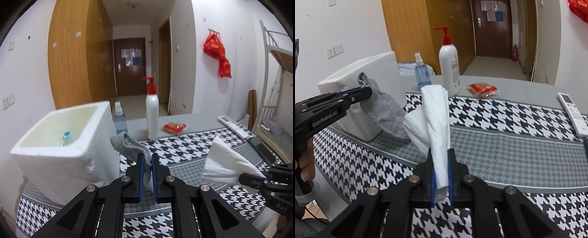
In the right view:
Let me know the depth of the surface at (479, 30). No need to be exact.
298 centimetres
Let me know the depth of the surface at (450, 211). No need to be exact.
16 centimetres
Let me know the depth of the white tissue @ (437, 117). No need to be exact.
13 centimetres
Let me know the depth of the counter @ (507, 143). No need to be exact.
23 centimetres
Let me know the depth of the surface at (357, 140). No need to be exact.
30 centimetres
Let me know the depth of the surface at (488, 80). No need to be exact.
45 centimetres
